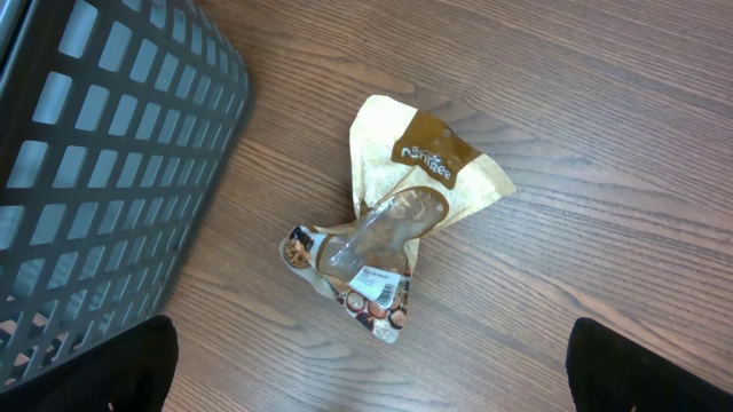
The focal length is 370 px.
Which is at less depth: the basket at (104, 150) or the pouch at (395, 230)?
the basket
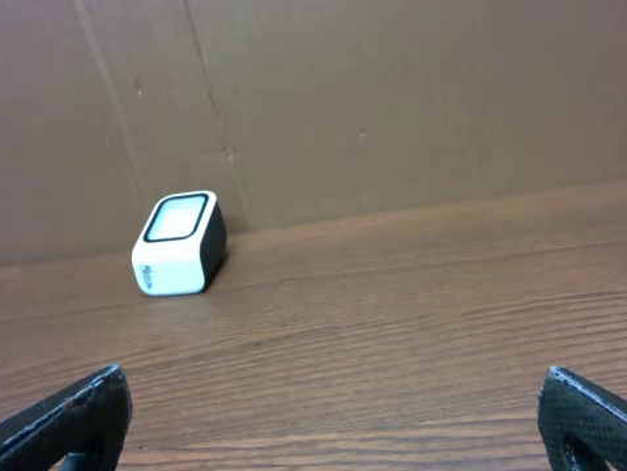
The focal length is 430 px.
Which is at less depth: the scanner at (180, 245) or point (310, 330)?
point (310, 330)
